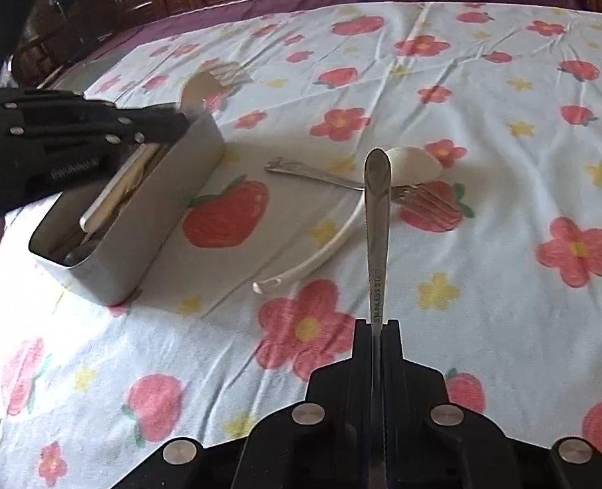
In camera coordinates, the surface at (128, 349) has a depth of 28.3cm.
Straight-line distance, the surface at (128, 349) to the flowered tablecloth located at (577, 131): 40.9cm.
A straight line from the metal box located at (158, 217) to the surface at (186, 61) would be 43.5cm long.
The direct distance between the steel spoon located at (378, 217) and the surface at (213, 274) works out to 19.3cm.
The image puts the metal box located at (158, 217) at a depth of 33.5cm.
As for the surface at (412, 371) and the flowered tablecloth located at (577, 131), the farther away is the flowered tablecloth located at (577, 131).
